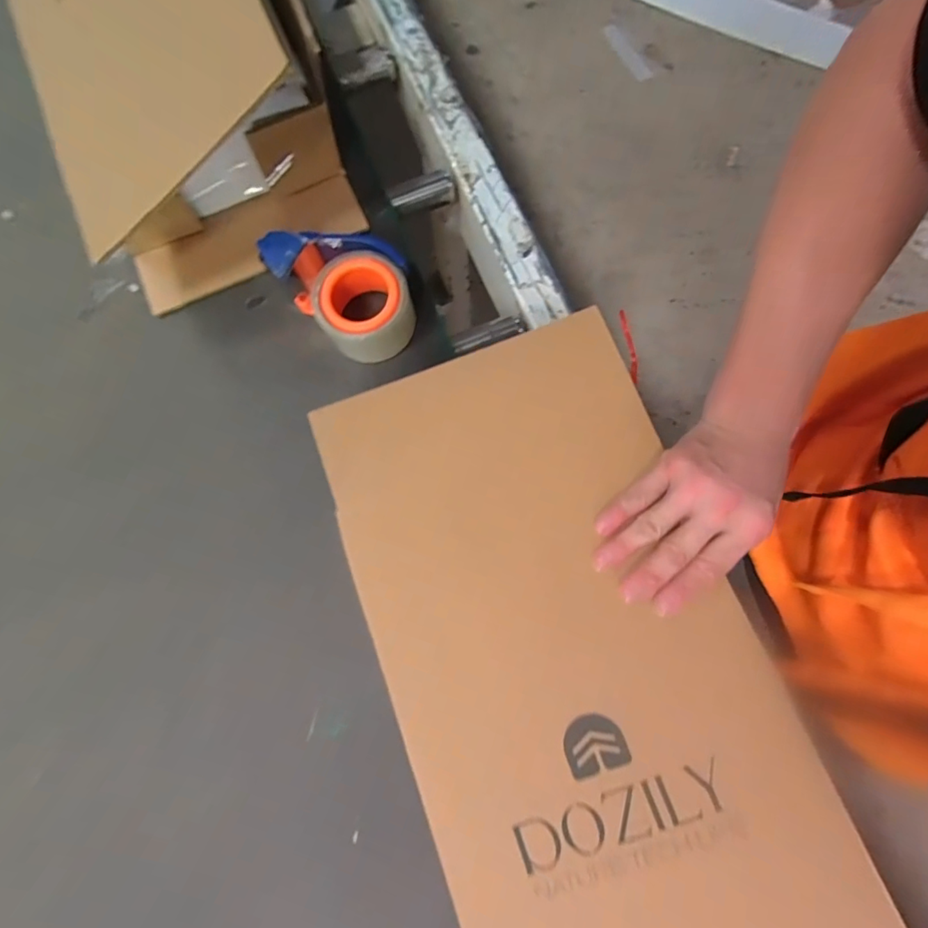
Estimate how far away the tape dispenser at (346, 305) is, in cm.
46.9
